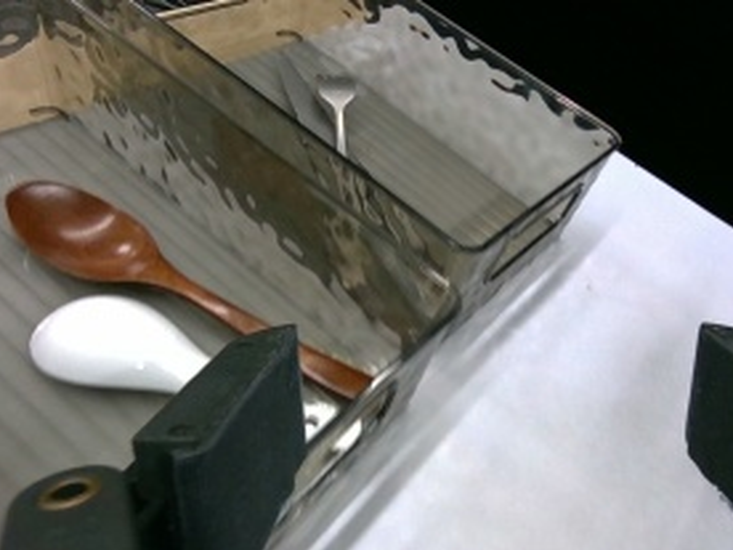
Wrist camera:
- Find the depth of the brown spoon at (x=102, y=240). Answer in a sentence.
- I'd say 9.8 inches.
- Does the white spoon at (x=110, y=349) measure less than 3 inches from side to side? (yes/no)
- yes
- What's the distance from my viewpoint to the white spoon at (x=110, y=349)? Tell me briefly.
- Roughly 8.8 inches.
